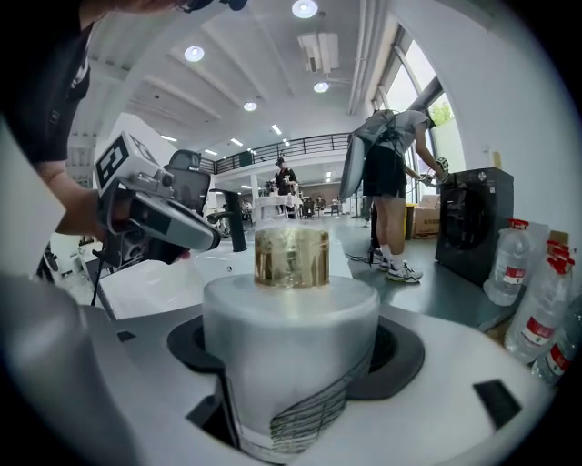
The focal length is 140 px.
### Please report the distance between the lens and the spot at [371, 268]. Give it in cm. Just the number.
115.2

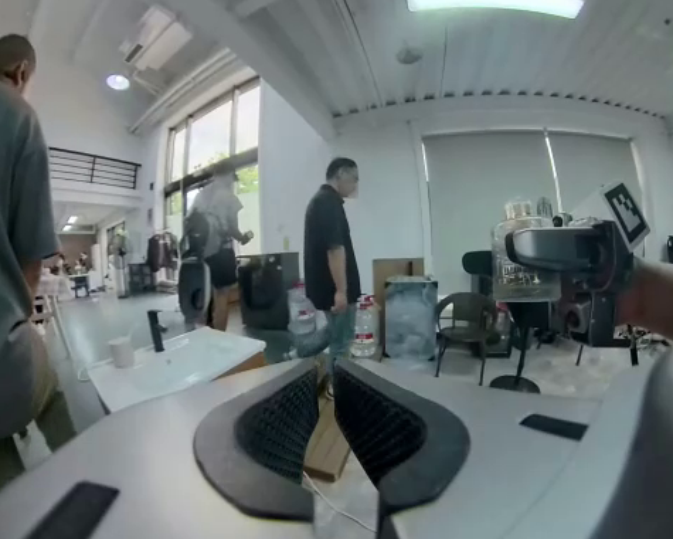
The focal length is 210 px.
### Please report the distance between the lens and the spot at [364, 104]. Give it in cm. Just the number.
228.4

